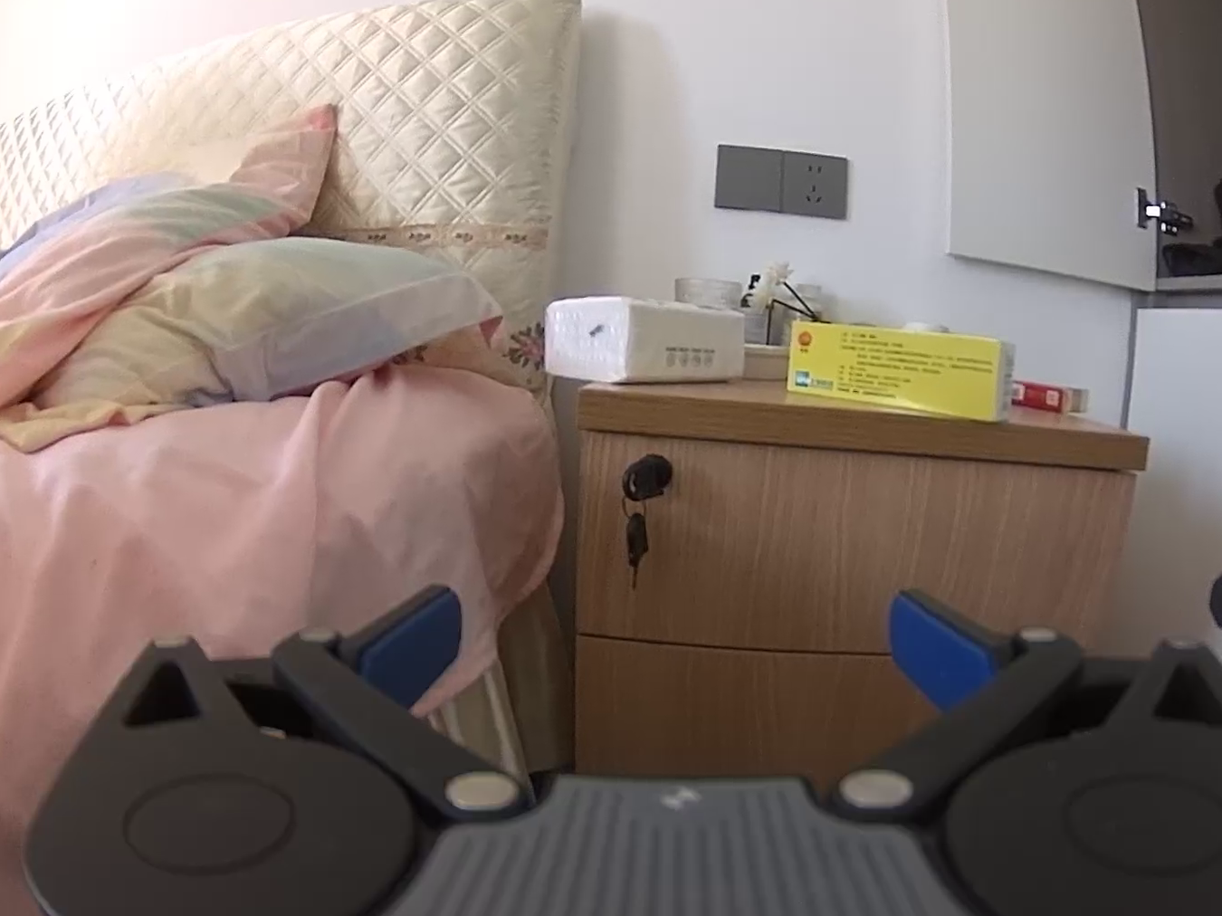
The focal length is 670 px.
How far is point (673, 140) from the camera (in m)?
0.81
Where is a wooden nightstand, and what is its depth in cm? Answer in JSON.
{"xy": [834, 542], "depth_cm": 42.3}
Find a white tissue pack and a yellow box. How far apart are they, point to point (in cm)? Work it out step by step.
White tissue pack: pixel (645, 351), depth ≈ 45.2 cm
Yellow box: pixel (898, 370), depth ≈ 43.0 cm
Offset in the image plane ≈ 16.9 cm
Depth offset = 45.2 − 43.0 = 2.2 cm
Distance = √(offset in the image plane² + depth offset²) = √(16.9² + 2.2²) = 17.0 cm
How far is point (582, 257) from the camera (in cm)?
83.3
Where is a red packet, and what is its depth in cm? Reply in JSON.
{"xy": [1047, 397], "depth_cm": 53.3}
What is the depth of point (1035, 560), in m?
0.42
